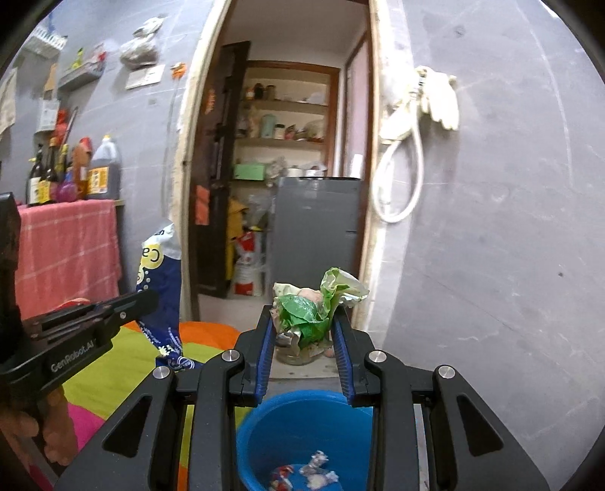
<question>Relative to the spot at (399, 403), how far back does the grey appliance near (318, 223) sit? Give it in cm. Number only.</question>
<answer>110.5</answer>
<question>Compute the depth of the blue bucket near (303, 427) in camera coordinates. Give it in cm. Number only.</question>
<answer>37.9</answer>
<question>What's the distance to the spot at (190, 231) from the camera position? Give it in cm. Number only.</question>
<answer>81.4</answer>
